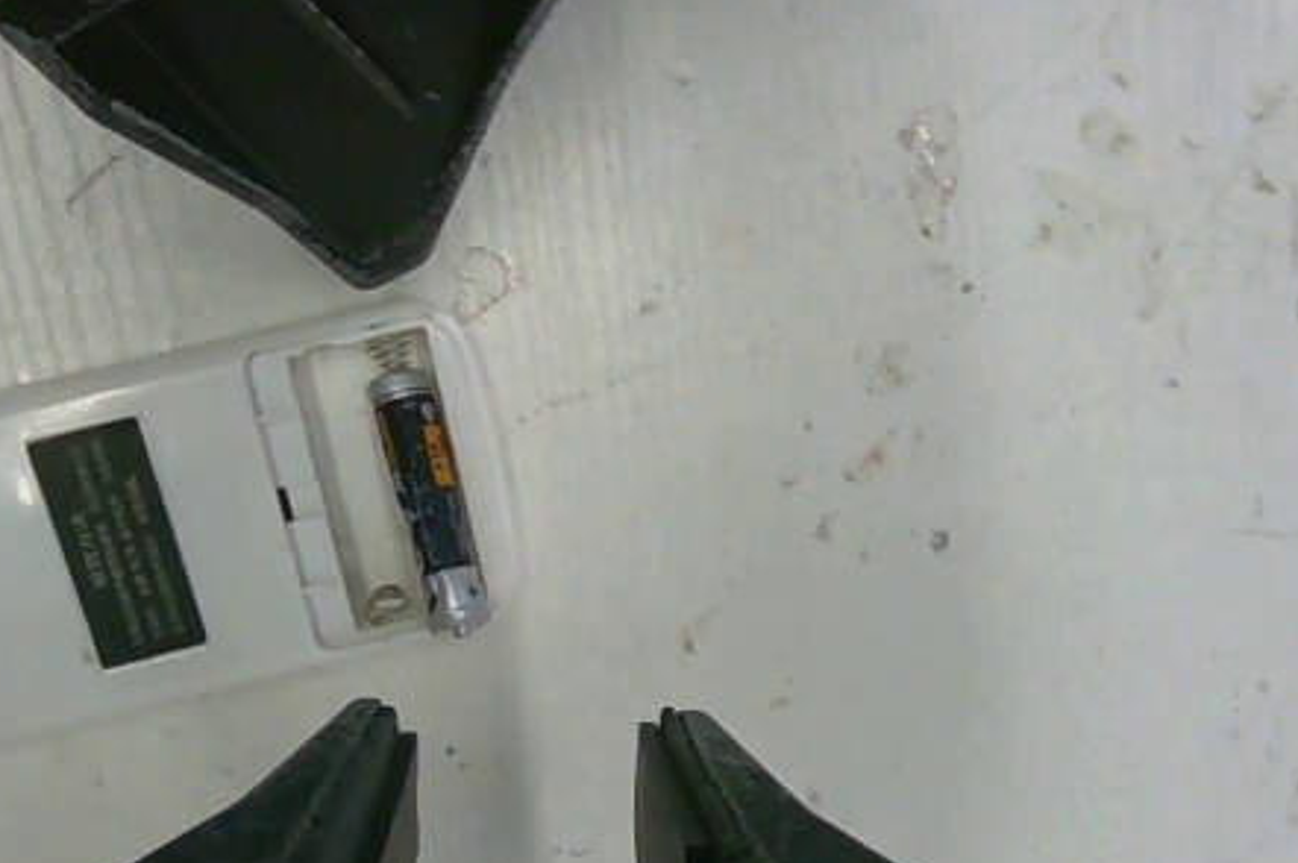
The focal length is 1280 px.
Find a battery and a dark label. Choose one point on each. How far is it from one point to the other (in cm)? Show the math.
Battery: at (415, 435), depth ≈ 20.1 cm
Dark label: at (95, 465), depth ≈ 19.3 cm
Gap across the image ≈ 4.8 cm
Depth gap = 20.1 - 19.3 = 0.8 cm
Distance = √(gap across the image² + depth gap²) = √(4.8² + 0.8²) = 4.9 cm
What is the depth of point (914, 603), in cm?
23.5
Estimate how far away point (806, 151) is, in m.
0.215
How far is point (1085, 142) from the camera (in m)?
0.221
